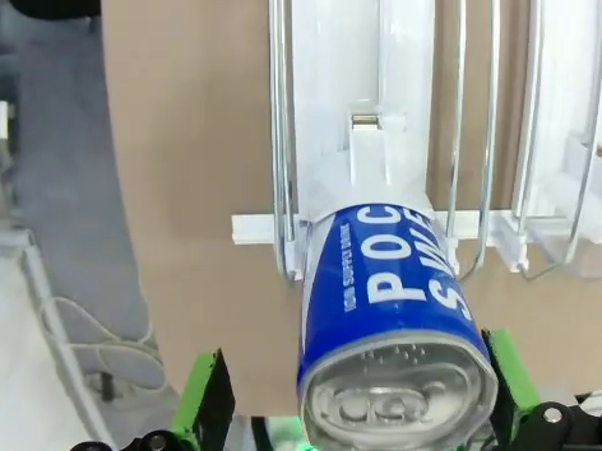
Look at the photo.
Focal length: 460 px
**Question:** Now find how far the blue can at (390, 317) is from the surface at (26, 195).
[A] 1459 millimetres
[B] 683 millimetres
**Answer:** [A]

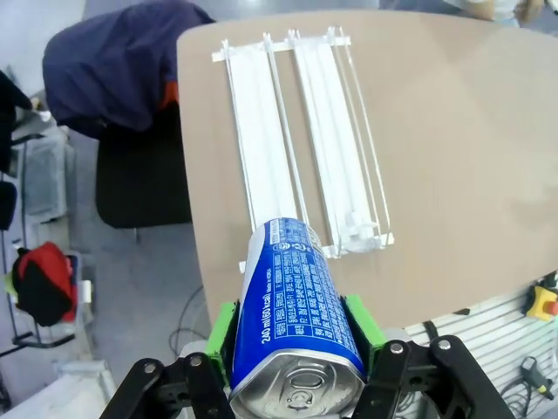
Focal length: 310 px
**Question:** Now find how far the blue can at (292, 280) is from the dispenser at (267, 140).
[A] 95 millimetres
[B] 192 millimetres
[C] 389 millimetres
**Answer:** [C]

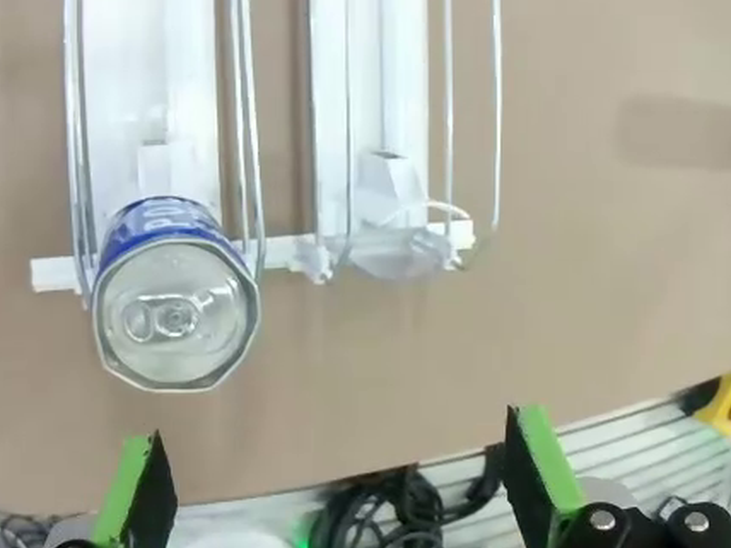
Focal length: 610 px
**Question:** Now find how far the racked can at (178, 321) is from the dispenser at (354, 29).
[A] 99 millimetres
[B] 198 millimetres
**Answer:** [B]

